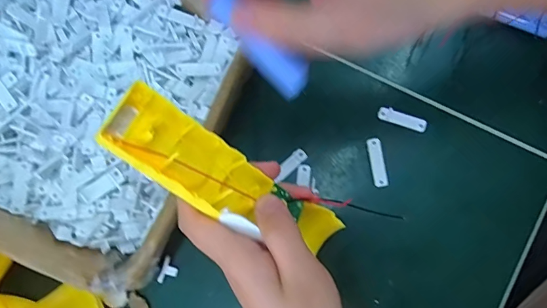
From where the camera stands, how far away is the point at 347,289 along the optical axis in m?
0.32

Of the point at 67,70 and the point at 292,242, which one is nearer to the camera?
the point at 292,242

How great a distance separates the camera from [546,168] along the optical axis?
0.33 m

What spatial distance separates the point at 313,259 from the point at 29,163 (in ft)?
0.69

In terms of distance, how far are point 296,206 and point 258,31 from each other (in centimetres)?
11.0

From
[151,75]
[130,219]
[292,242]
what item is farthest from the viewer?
[151,75]

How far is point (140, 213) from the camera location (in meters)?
0.30

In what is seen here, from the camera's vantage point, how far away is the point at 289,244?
231 millimetres

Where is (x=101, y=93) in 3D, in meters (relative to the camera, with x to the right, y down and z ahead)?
(-0.127, -0.045, 0.321)

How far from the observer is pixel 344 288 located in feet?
1.04

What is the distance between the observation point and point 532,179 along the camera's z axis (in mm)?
334

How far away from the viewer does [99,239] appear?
0.29 meters

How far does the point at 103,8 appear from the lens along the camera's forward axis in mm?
341

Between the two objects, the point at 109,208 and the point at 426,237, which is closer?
the point at 109,208

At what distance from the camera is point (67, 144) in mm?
305

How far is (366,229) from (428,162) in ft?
0.24

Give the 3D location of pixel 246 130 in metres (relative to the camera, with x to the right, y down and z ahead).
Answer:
(-0.022, -0.020, 0.354)

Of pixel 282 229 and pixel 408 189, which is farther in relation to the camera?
pixel 408 189

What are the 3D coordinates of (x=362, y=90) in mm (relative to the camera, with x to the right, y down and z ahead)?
(72, -51, 349)

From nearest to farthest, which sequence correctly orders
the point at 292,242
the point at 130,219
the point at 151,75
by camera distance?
the point at 292,242 → the point at 130,219 → the point at 151,75

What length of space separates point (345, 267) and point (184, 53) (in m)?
0.20

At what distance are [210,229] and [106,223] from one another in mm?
98

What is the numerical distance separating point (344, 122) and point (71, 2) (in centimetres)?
23.3
